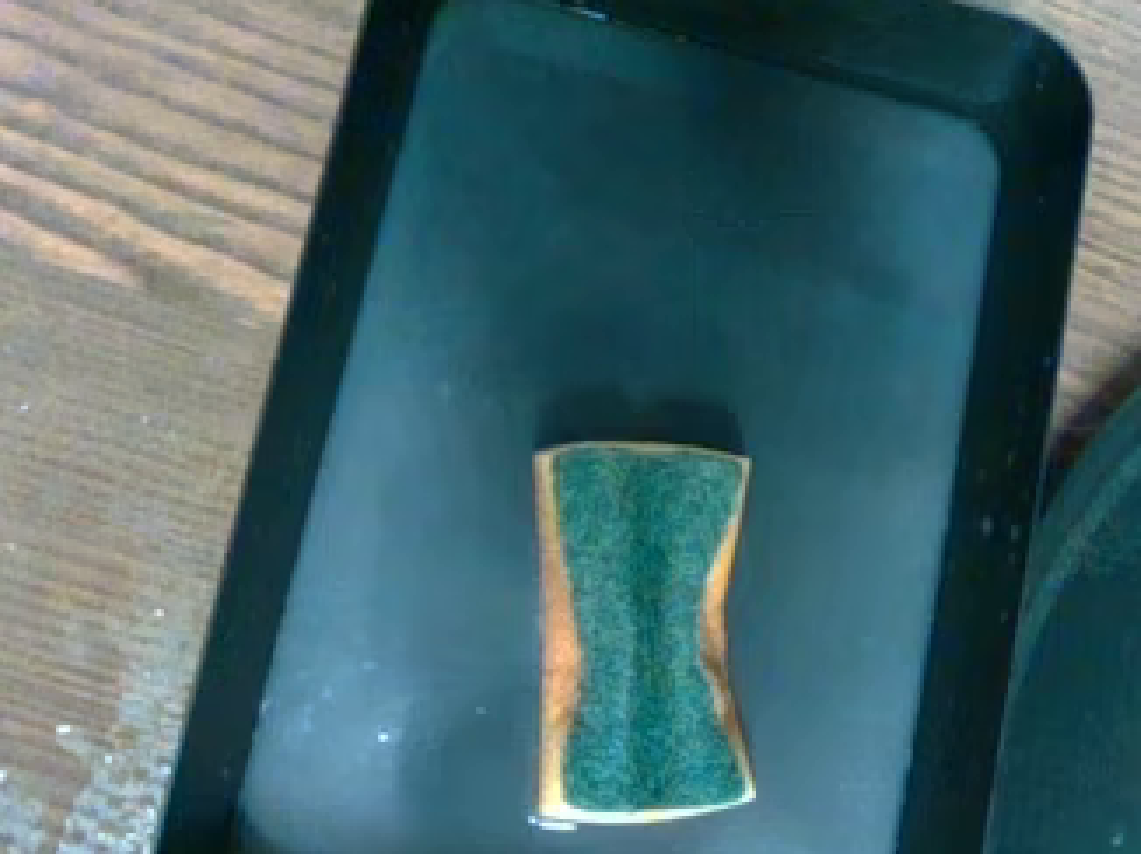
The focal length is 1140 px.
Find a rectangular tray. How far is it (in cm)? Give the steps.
Position in the image: (358, 435)
Opposite edges: (263, 416), (1027, 538)
Apparent size = sqrt((1027 - 263)**2 + (538 - 416)**2) = 774 px
True size ~ 19.3 cm
Distance from the camera = focal length * true size / apparent size = 1140 * 19.3 / 774 = 28.4 cm
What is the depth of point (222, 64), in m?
0.305
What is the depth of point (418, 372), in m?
0.303
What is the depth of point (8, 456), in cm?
28.5
